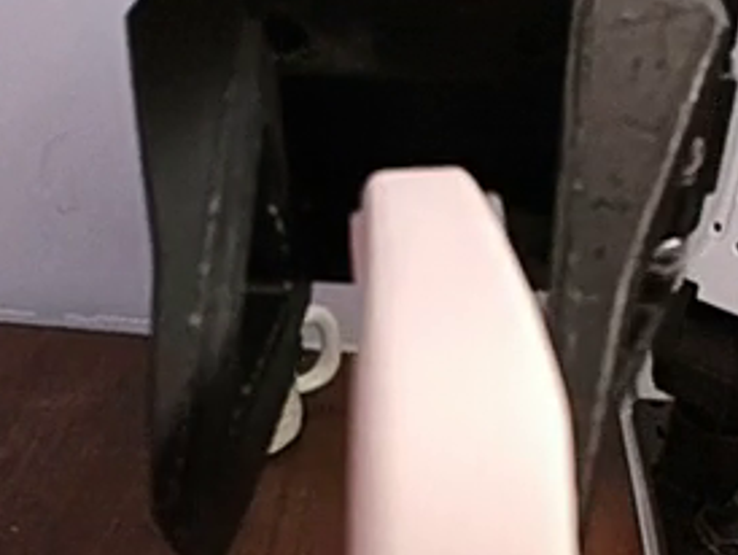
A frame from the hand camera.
> Estimate the distance from the camera to the point at (55, 173). In m, please.
Close to 0.763 m.
> Find the distance between the point at (601, 98) and the camera. In m, please.
Approximately 0.114 m.
> How far does the camera sit from the point at (270, 136)? In m, please.
0.136 m, roughly.
> The point at (375, 20) is how far from the camera? In m, please.
The camera is 0.135 m from the point at (375, 20).
> From the camera's point of view, is the point at (109, 165) more than 0.45 m away? Reply YES or NO.
YES.
> From the camera's point of view, is the point at (394, 9) more than 0.085 m away? Reply YES or NO.
YES.
> Let me know the depth of the point at (375, 66). In m, please.
It's 0.141 m away.
